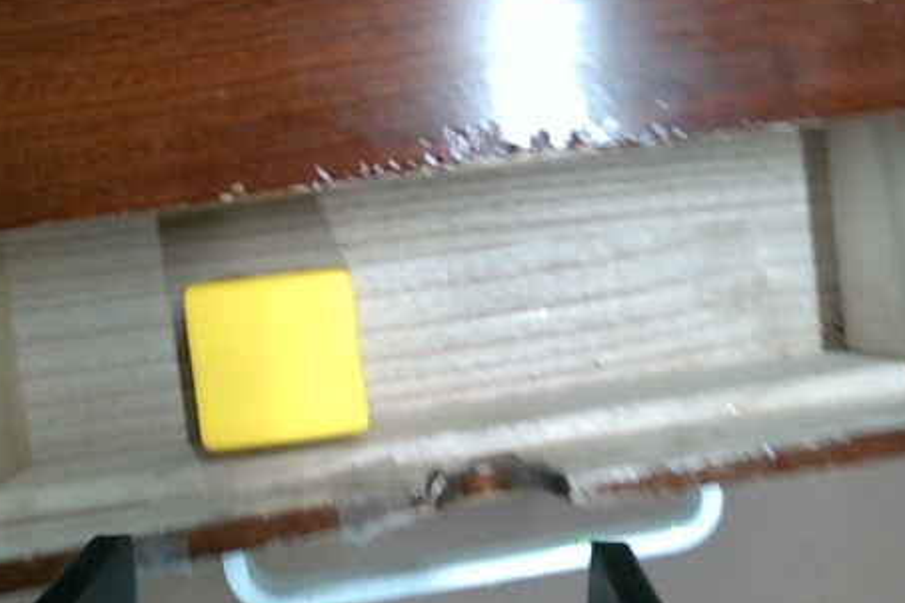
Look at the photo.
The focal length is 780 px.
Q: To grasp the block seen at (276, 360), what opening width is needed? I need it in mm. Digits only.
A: 49
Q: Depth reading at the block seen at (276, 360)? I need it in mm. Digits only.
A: 223
